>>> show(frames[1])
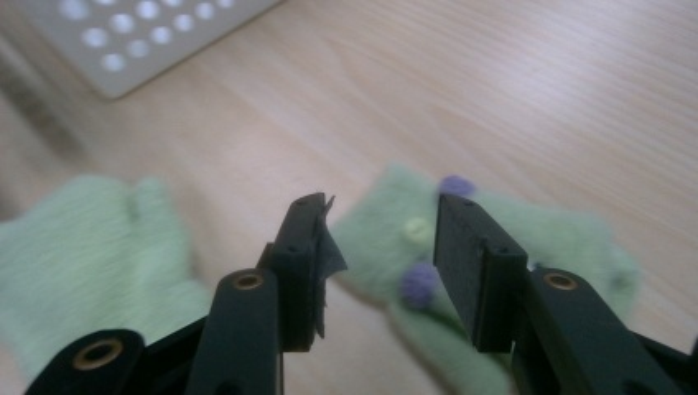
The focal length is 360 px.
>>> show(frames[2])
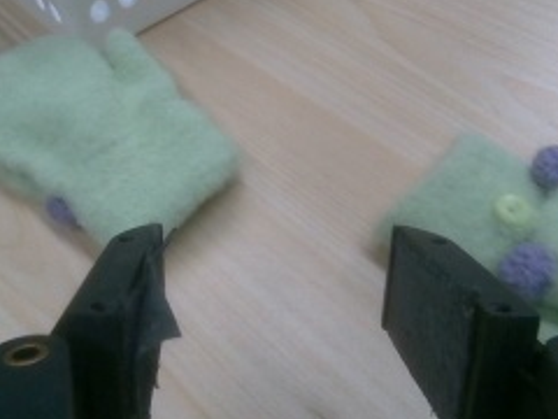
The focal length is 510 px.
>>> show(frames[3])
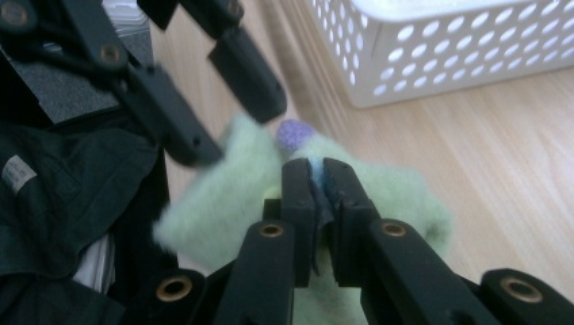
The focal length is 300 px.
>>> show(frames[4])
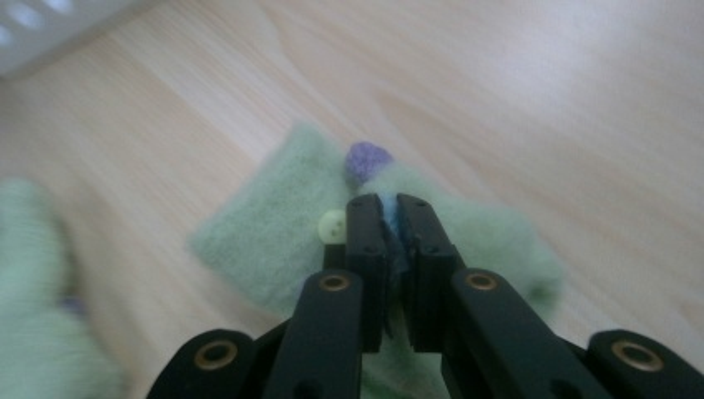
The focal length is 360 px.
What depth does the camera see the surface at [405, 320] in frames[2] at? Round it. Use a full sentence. Looking through the camera, the surface at [405, 320] in frames[2] is about 9 centimetres away.
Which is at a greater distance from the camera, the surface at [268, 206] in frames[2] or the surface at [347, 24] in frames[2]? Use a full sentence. Between the surface at [268, 206] in frames[2] and the surface at [347, 24] in frames[2], the more distant from the lens is the surface at [347, 24] in frames[2].
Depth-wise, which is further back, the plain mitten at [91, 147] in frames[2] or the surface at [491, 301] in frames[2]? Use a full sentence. Between the plain mitten at [91, 147] in frames[2] and the surface at [491, 301] in frames[2], the more distant from the lens is the plain mitten at [91, 147] in frames[2].
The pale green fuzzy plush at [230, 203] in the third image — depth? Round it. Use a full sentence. The distance from the camera to the pale green fuzzy plush at [230, 203] in the third image is 9 centimetres.
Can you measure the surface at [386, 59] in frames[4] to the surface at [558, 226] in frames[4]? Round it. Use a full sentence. As the crow flies, the surface at [386, 59] in frames[4] to the surface at [558, 226] in frames[4] is 11 centimetres.
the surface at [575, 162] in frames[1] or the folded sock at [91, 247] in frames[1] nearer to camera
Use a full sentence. Between the surface at [575, 162] in frames[1] and the folded sock at [91, 247] in frames[1], the one that comes first in depth is the folded sock at [91, 247] in frames[1].
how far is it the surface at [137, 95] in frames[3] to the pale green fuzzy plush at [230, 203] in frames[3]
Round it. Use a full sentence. The Euclidean distance from the surface at [137, 95] in frames[3] to the pale green fuzzy plush at [230, 203] in frames[3] measures 5 centimetres.
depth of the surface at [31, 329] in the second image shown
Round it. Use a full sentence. From the look of it, the surface at [31, 329] in the second image shown is 15 centimetres from the camera.
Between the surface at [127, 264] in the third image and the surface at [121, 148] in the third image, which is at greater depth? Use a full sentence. Of the pair the surface at [127, 264] in the third image and the surface at [121, 148] in the third image, the one farther out is the surface at [121, 148] in the third image.
